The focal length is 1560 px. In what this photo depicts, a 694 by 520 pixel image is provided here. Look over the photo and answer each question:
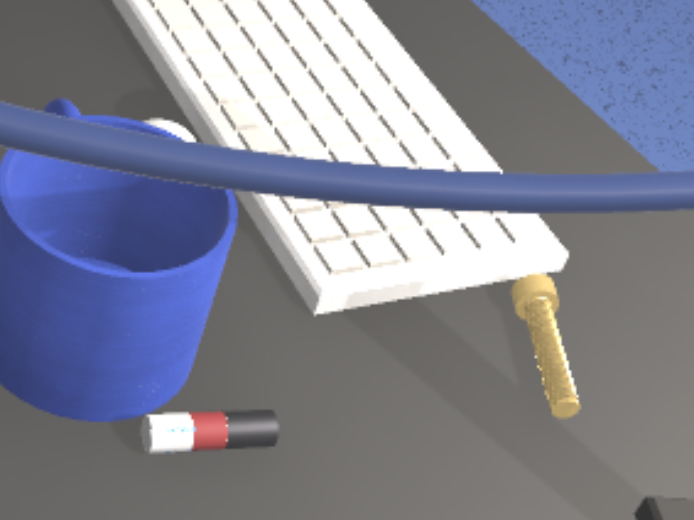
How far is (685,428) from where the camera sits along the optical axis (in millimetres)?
668

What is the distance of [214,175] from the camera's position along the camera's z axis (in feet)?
1.299

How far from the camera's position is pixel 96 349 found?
1.804 ft

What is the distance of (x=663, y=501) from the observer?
0.610m

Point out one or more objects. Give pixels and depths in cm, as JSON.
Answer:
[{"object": "mug", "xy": [89, 315], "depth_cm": 53.8}, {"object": "battery", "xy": [209, 430], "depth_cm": 57.3}]

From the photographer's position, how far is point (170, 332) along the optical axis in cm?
55.8

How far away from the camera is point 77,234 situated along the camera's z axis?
2.047 ft

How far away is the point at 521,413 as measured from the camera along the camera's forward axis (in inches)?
25.44
